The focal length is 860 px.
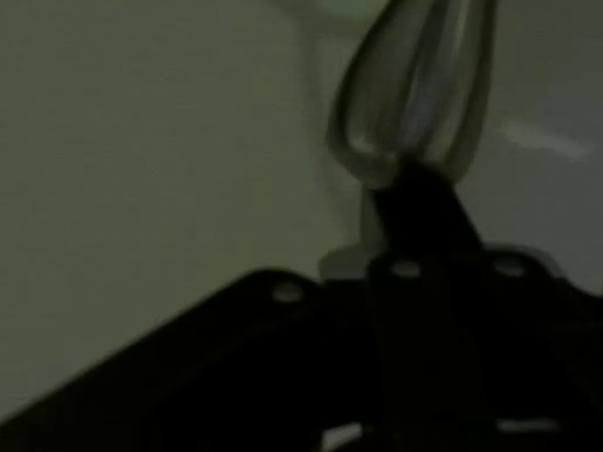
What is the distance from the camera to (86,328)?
284 millimetres

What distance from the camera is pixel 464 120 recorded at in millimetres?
148

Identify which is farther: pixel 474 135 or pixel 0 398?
pixel 0 398

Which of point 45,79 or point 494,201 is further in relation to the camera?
point 45,79

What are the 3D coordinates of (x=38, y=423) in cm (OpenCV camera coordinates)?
(-2.9, 2.2, 9.5)

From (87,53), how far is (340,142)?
18.0 centimetres

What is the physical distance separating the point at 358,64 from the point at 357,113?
10 millimetres

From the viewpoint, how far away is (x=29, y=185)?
0.979ft

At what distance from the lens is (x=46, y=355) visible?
285mm

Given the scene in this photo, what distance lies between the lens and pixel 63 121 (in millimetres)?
301

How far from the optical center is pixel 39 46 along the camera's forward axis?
30.8 centimetres

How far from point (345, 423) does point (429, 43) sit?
67 mm

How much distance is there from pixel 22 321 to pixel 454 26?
7.67 inches

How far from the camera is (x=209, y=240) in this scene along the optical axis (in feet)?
0.930

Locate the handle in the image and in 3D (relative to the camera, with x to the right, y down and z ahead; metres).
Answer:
(434, 21), at (0.024, -0.037, 0.153)

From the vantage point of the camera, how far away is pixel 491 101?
10.89 inches

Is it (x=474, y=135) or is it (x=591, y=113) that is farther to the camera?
(x=591, y=113)

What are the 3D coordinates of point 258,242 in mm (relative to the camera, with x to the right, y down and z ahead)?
(-14, 5, 280)
